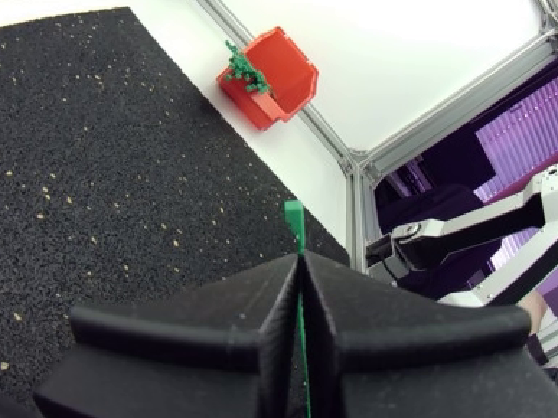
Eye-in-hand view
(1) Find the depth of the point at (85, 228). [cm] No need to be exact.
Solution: 23cm.
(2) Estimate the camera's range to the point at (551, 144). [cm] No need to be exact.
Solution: 217cm.
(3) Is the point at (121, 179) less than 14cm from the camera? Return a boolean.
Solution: False
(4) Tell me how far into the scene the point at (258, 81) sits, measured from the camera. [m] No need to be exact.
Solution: 0.44m.
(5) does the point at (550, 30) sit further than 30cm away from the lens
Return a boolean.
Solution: True
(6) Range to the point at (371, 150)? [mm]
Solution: 869mm.
